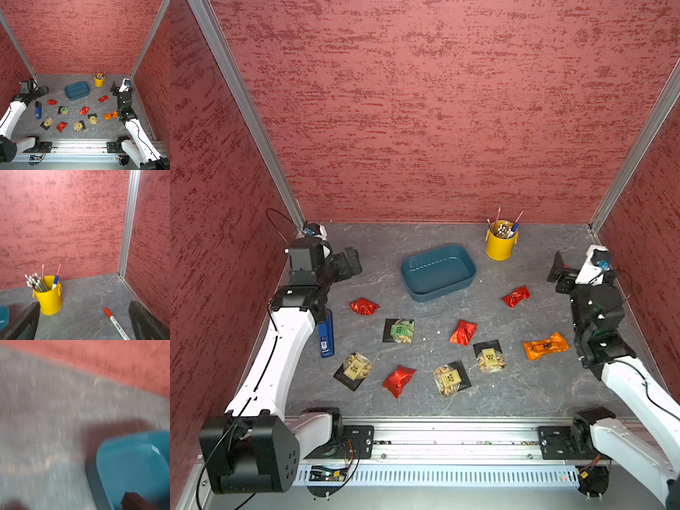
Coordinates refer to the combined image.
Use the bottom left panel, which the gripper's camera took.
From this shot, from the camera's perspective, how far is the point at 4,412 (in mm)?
347

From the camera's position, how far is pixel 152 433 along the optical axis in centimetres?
45.1

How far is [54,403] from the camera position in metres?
0.42

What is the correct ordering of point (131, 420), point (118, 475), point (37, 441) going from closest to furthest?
point (37, 441), point (118, 475), point (131, 420)

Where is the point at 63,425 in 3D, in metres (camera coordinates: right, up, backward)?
(-0.053, 0.001, -0.406)

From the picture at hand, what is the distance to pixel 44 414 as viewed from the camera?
392mm

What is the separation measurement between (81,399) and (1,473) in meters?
0.26

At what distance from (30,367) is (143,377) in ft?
1.16

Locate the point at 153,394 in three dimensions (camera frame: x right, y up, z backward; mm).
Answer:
(204, 95, -603)

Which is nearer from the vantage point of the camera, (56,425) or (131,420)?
(56,425)

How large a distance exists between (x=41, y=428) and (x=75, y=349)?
9.57 inches

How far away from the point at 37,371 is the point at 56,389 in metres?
0.07

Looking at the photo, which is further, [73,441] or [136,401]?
[136,401]

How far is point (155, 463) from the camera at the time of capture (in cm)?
47.9

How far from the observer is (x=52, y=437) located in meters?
0.38

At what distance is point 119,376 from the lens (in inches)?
22.29

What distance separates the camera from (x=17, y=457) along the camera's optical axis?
328 mm
